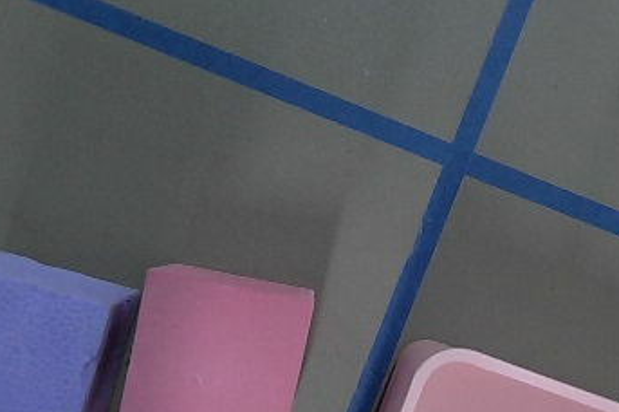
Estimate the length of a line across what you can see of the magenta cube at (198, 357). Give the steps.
Actual size: about 5.8 cm
Endpoints: (134, 345), (297, 376)
Apparent size = sqrt((297 - 134)^2 + (376 - 345)^2) = 166 px
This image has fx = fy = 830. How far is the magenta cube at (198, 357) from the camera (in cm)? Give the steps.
Distance = focal length * actual size / apparent size = 830 * 5.8 / 166 = 29.0 cm
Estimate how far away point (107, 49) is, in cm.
33.7
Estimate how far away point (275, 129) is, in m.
0.35
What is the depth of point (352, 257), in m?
0.35
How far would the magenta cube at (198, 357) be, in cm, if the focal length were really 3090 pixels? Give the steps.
Distance = focal length * actual size / apparent size = 3090 * 5.8 / 166 = 108.0 cm
